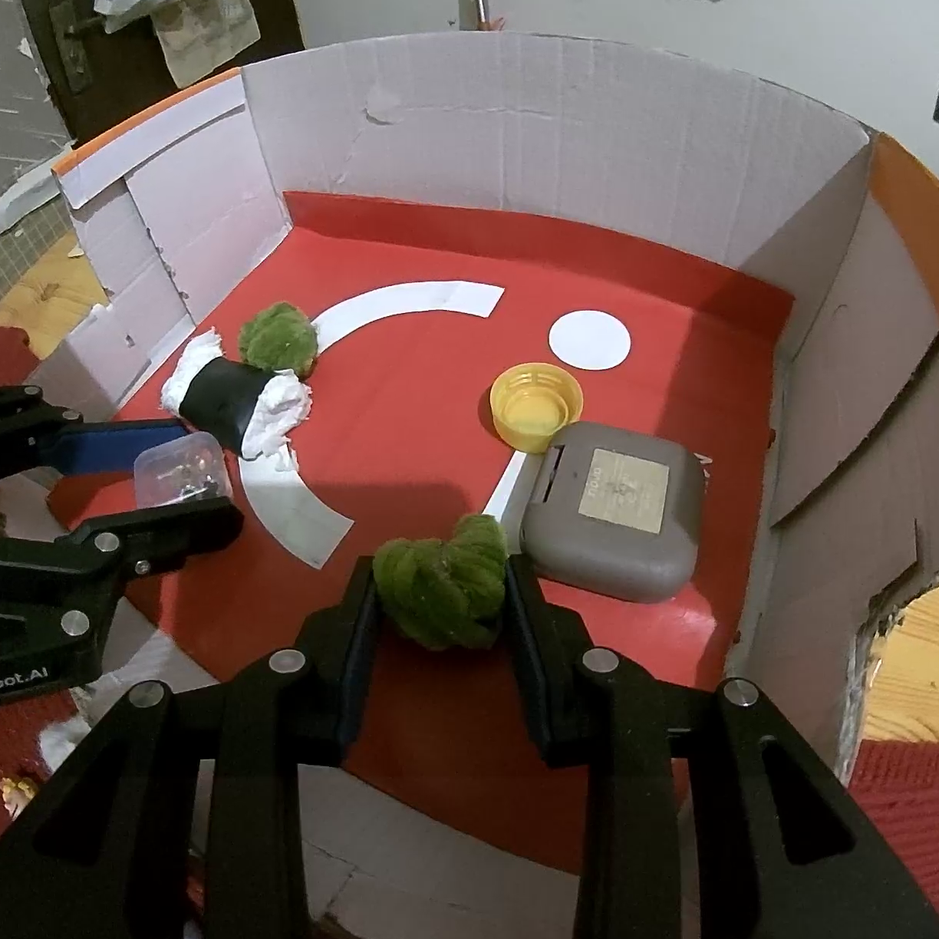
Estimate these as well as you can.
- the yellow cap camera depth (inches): 6
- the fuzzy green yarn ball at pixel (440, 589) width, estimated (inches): 1
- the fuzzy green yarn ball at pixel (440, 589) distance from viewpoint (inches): 4
